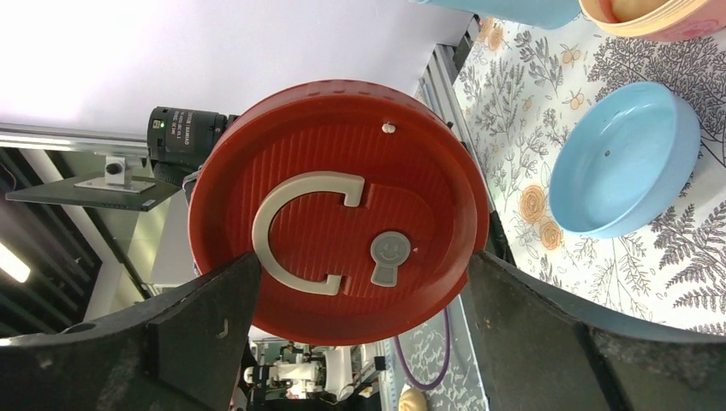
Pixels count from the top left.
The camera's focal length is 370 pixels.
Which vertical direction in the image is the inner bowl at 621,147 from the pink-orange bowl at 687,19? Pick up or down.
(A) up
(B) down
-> B
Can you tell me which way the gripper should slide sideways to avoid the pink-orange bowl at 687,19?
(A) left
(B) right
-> A
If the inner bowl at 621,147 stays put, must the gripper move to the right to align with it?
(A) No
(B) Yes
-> B
